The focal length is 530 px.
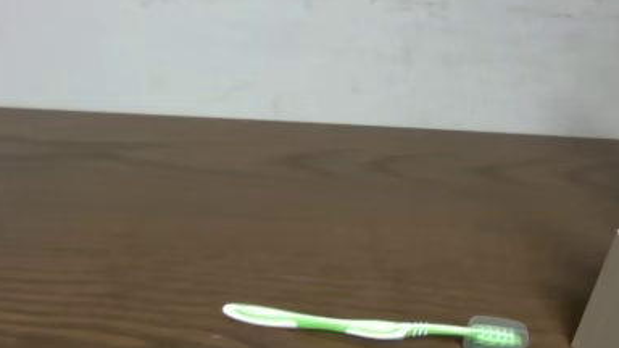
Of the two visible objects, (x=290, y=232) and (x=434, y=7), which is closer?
(x=290, y=232)

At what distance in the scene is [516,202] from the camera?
479mm

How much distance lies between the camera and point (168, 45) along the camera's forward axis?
23.21 inches

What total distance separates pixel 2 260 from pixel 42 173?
13.1 centimetres

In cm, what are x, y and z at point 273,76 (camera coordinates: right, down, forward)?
(-3.9, -10.8, 59.9)

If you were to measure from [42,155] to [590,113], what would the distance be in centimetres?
59.9

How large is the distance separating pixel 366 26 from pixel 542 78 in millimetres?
209

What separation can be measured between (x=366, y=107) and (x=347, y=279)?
0.281 m

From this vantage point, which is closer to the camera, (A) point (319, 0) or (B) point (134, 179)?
(B) point (134, 179)

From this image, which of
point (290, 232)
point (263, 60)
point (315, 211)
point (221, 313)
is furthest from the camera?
point (263, 60)

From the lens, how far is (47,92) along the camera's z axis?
624 mm

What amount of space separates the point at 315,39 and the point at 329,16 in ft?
0.094

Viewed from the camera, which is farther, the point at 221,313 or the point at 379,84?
the point at 379,84

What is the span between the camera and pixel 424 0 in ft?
1.803

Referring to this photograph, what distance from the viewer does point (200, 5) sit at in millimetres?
568

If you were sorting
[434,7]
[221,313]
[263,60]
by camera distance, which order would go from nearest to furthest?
[221,313]
[434,7]
[263,60]

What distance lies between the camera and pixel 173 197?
474mm

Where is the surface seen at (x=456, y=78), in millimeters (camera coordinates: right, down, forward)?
(167, -108, 586)

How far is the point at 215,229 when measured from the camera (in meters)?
0.432

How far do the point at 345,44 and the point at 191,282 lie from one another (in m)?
0.322

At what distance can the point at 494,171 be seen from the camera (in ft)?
1.739

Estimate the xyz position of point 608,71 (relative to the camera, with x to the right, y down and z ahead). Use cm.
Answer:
(33.9, -11.6, 57.1)

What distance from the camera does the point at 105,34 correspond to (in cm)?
58.8
